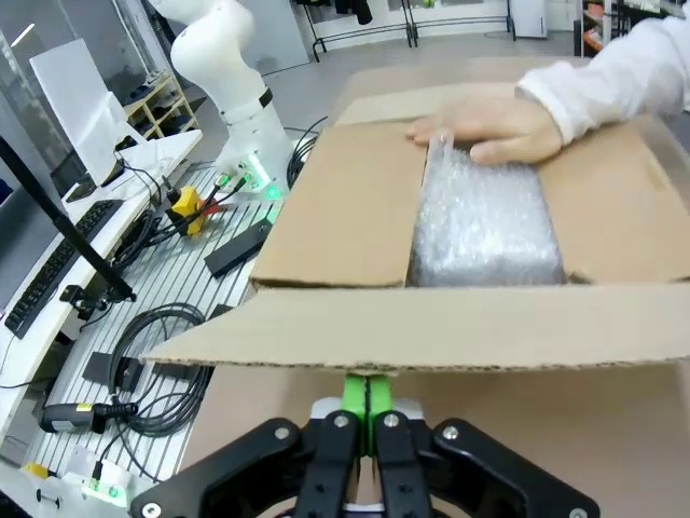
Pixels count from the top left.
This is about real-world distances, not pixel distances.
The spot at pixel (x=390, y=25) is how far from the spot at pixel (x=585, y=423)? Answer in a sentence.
Taking depth into account, the spot at pixel (x=585, y=423) and the spot at pixel (x=390, y=25) are 351.9 cm apart.

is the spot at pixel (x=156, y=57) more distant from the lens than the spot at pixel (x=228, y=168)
yes

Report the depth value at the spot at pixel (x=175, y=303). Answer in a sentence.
Along the camera's viewing axis, the spot at pixel (x=175, y=303) is 64.8 cm out.

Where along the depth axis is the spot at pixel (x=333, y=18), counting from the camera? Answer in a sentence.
In this image, the depth of the spot at pixel (x=333, y=18) is roughly 296.1 cm.

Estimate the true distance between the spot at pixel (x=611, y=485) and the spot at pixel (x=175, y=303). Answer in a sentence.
The distance of the spot at pixel (x=611, y=485) from the spot at pixel (x=175, y=303) is about 66.3 cm.

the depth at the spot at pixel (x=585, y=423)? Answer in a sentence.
From the look of it, the spot at pixel (x=585, y=423) is 23.8 cm from the camera.

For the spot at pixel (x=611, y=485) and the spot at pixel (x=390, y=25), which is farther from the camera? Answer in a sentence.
As for the spot at pixel (x=611, y=485) and the spot at pixel (x=390, y=25), the farther away is the spot at pixel (x=390, y=25).

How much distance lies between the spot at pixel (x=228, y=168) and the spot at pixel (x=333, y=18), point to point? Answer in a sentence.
A string stretched from the spot at pixel (x=228, y=168) to the spot at pixel (x=333, y=18) would measure 294.0 cm.

